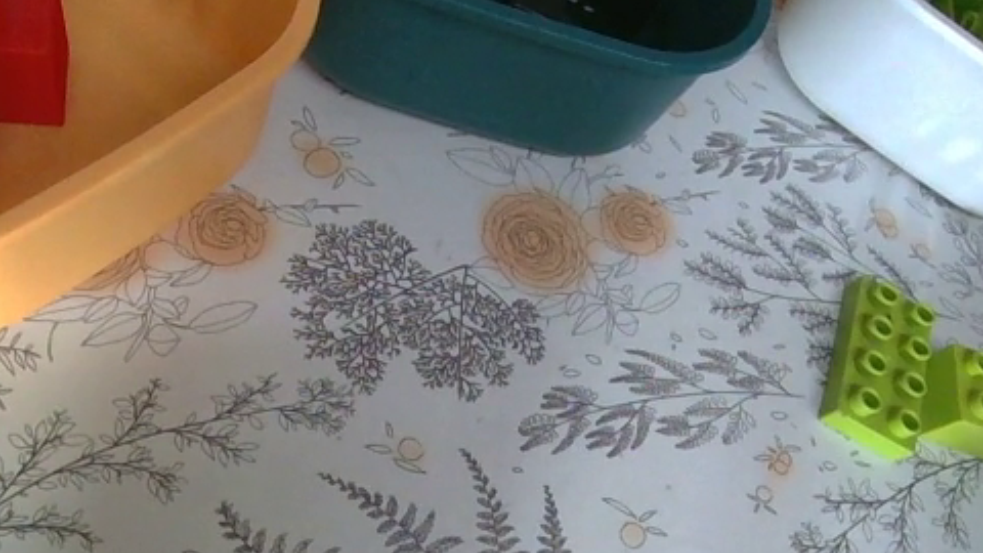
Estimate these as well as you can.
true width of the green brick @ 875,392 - 3.1 cm.
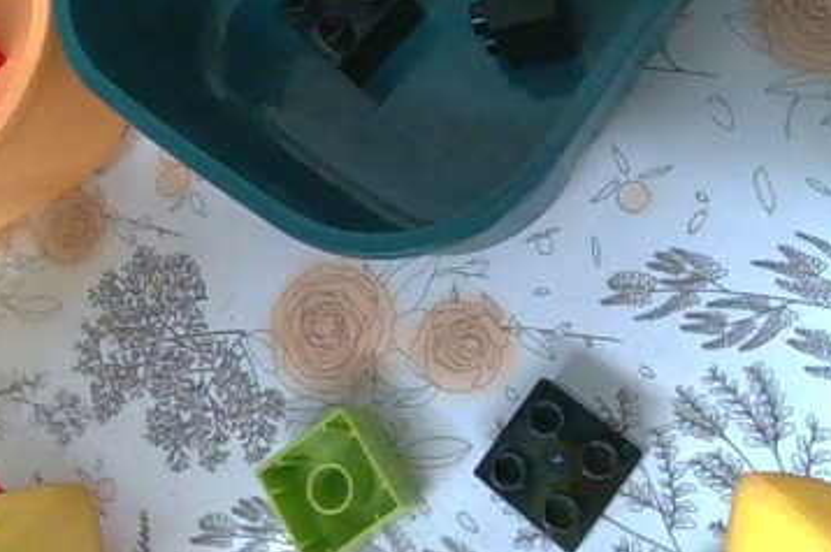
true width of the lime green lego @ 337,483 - 3.5 cm.
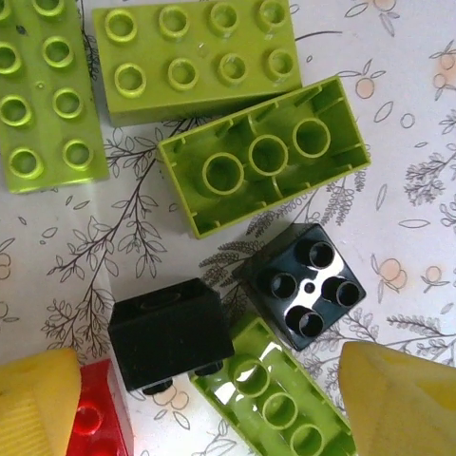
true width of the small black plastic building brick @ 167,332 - 3.2 cm.
